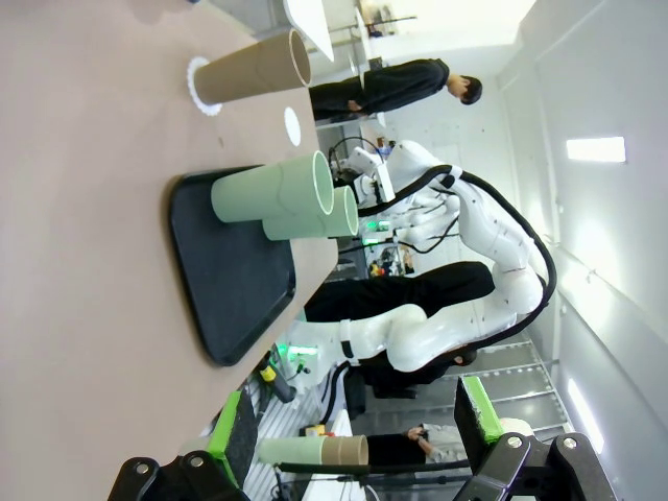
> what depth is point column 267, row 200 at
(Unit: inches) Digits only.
19.3
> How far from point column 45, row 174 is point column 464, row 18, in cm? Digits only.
459.5
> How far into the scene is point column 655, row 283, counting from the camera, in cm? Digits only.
189.8
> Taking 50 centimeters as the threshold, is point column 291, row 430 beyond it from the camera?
Yes.
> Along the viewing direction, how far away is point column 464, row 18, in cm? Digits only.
356.4
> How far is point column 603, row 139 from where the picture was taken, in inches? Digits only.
92.0
